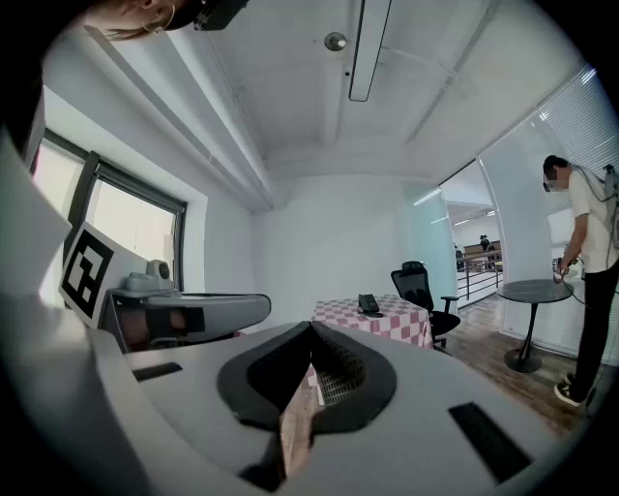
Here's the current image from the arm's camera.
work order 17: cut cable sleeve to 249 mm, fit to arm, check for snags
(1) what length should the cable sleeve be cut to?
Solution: 249 mm
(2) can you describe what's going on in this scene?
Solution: it's a wide fisheye view of a white-walled room, with parts of the gripper filling the foreground. there are a couple of tables and some seating toward the back and right, and a person in a light top and dark pants is standing at the right. an opening beyond them shows another area with railings.
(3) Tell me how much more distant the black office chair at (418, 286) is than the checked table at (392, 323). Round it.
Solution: 0.7 m
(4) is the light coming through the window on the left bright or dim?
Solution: bright
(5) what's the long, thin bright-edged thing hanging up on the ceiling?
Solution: a ceiling light
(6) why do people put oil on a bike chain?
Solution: it cuts down friction and wear and helps keep rust away.
